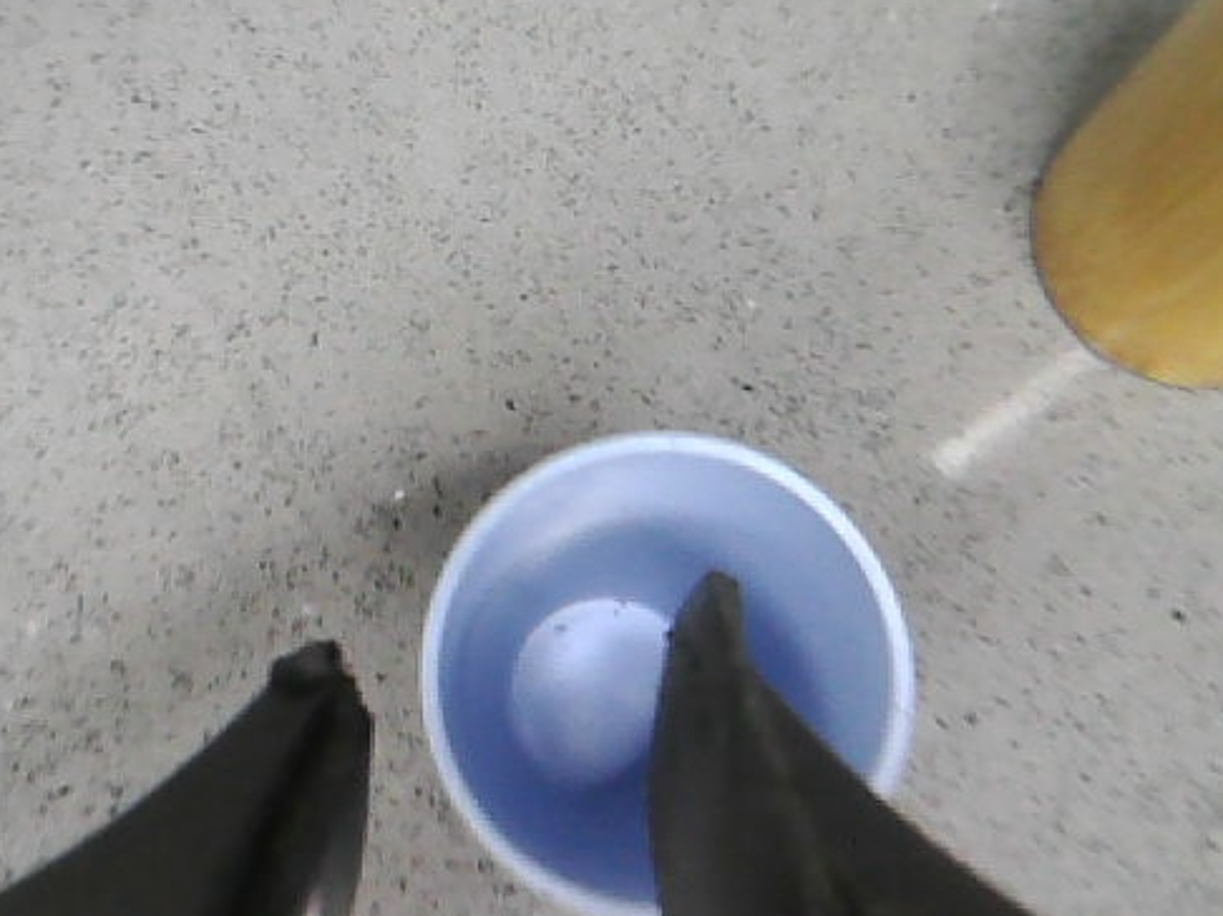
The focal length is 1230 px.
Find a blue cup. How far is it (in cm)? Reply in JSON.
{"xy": [569, 781], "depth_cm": 28.5}
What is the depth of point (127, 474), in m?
0.308
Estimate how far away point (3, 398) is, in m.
0.312
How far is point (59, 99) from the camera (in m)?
0.333
